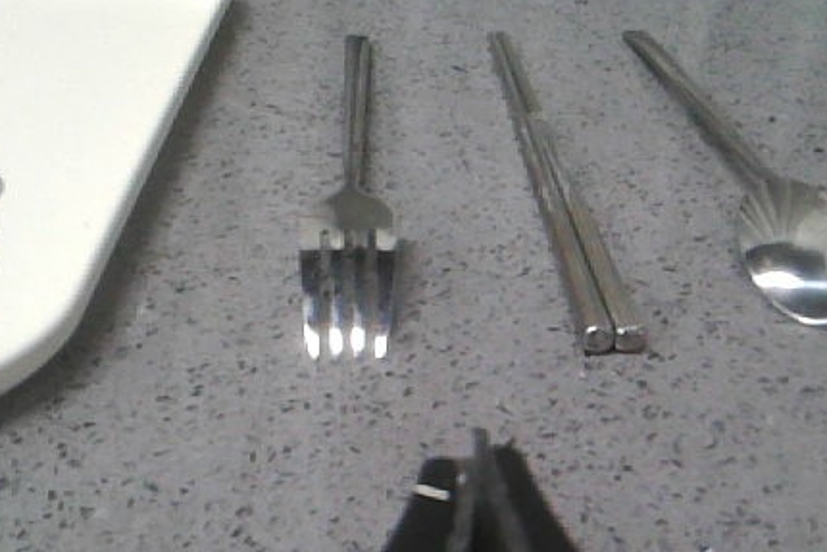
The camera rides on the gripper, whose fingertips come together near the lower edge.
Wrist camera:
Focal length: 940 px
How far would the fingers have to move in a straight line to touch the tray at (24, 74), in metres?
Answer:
about 0.265m
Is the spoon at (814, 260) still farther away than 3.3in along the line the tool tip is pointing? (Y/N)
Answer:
Y
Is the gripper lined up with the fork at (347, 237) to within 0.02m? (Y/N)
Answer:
N
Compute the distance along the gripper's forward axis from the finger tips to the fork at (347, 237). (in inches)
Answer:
about 4.5in
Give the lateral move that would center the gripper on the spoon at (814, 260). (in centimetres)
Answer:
right by 8.7cm
